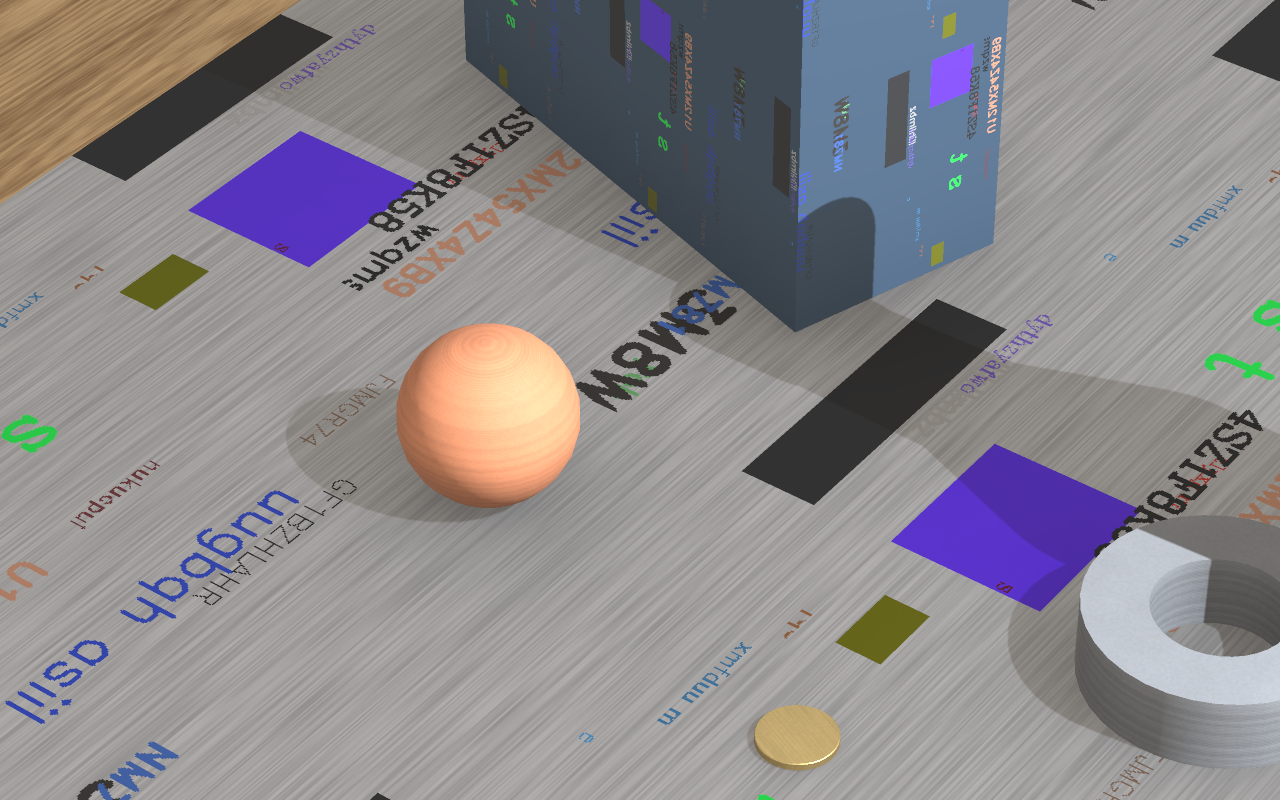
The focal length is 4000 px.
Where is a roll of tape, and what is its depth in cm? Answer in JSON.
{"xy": [1170, 676], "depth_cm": 86.3}
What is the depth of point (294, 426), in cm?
96.0
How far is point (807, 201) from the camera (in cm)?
96.3
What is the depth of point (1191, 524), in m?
0.902
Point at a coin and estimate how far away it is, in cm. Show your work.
Position in the image: (797, 737)
Edge pixels: (754, 737), (840, 737)
Span in pixels = 840 - 754 = 86 px
Actual span ≈ 1.9 cm
Distance = focal length · actual span / span in pixels = 4000 · 1.9 / 86 = 88.4 cm
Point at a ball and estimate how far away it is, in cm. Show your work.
Position in the image: (488, 415)
Edge pixels: (488, 323), (488, 507)
Span in pixels = 507 - 323 = 184 px
Actual span ≈ 4.2 cm
Distance = focal length · actual span / span in pixels = 4000 · 4.2 / 184 = 91.3 cm
